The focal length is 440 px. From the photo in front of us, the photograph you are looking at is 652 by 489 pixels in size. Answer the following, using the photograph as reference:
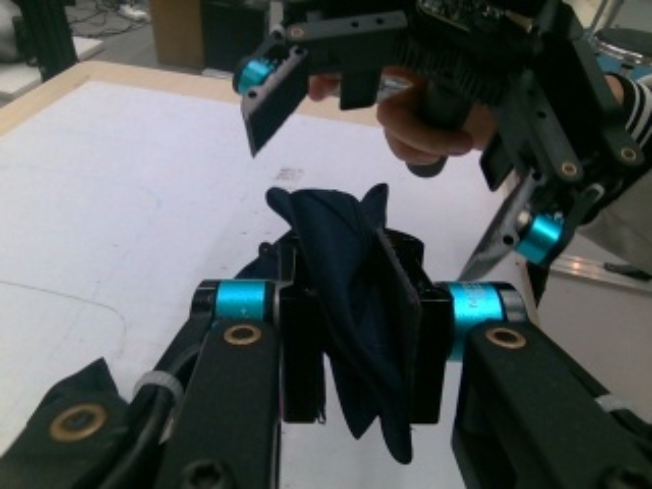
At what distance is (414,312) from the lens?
3.15 inches

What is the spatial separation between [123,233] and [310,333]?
30.0 cm

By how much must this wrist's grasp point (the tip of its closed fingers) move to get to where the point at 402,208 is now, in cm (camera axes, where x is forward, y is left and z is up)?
(29.6, -6.5, 3.9)

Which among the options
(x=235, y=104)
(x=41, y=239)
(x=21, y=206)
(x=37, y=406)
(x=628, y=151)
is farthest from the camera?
(x=235, y=104)

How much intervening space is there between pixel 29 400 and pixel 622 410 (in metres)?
0.275

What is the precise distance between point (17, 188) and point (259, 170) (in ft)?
0.698

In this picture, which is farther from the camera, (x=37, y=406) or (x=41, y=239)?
(x=41, y=239)

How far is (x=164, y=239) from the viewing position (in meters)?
0.340

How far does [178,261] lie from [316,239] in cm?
25.7

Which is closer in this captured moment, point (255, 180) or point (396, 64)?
point (396, 64)

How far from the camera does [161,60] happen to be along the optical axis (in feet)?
6.992

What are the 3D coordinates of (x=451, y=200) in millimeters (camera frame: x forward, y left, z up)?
(426, -118, 42)

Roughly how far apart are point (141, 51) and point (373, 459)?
252.9 centimetres

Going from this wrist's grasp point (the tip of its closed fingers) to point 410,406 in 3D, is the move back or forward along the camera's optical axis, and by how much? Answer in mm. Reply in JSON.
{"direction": "back", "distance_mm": 29}

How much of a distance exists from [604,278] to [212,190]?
1.549 m

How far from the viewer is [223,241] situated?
347 mm

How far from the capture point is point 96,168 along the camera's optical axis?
39.9 cm

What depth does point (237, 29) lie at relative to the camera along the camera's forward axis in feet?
6.398

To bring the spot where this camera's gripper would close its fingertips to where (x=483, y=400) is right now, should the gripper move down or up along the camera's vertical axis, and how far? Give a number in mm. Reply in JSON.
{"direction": "down", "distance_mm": 18}

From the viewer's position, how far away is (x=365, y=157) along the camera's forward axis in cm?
46.9

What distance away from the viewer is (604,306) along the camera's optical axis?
1.439 meters

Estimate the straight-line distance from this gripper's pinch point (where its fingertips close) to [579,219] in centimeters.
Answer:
9.0

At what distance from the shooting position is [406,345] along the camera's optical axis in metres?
0.083

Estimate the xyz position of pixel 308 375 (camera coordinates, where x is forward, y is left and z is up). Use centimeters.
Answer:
(8.7, 0.4, -2.6)

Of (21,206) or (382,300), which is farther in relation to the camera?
(21,206)

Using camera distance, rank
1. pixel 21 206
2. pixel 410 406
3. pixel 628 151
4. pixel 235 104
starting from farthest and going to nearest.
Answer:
pixel 235 104 → pixel 21 206 → pixel 628 151 → pixel 410 406

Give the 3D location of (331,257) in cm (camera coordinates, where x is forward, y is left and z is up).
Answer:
(9.0, -0.1, -0.3)
